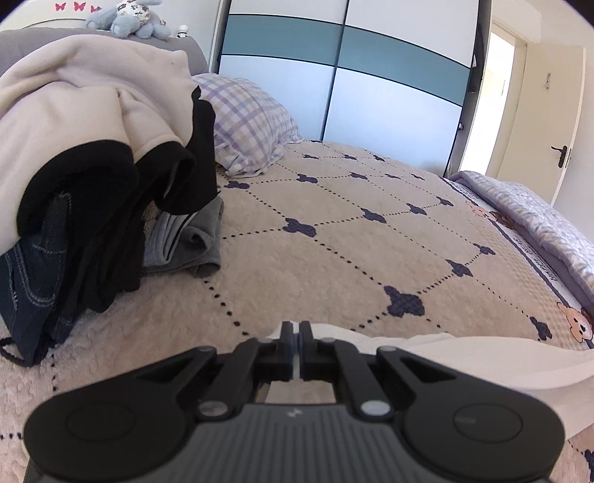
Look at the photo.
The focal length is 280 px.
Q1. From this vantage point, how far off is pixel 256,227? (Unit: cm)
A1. Roughly 46.0 cm

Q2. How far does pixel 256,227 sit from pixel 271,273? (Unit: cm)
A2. Roughly 12.6 cm

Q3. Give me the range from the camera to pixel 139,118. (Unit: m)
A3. Roughly 0.175 m

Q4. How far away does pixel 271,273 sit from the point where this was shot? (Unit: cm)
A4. Roughly 36.3 cm

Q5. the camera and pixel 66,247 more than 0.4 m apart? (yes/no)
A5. No

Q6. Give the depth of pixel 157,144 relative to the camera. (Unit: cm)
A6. Roughly 18.1 cm

